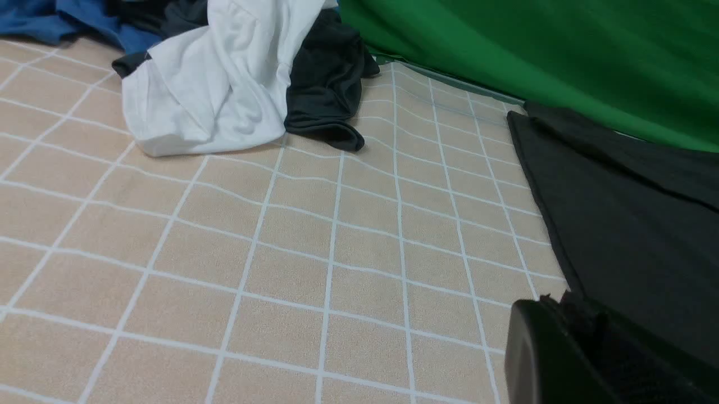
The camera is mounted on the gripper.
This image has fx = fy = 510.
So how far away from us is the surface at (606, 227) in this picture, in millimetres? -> 455
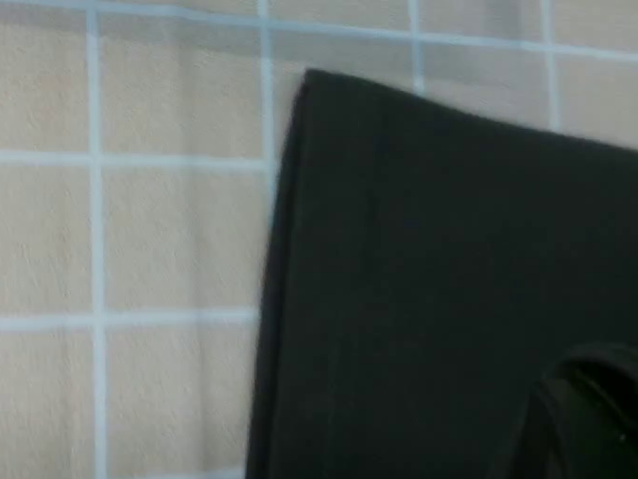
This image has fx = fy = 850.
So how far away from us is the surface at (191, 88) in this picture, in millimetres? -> 226
